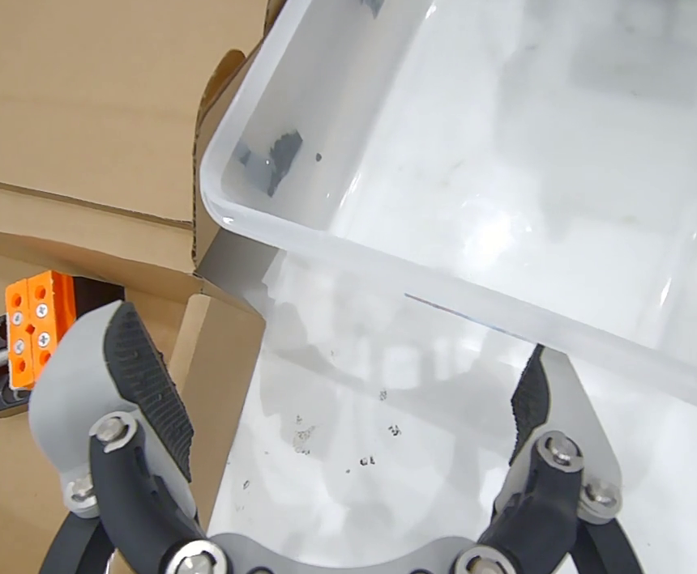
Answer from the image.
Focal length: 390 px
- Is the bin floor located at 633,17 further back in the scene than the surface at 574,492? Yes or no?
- Yes
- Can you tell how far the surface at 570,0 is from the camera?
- Approx. 0.228 m
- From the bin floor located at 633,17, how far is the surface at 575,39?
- Approx. 0.036 m
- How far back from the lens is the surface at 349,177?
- Approx. 0.222 m
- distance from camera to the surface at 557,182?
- Approx. 0.204 m
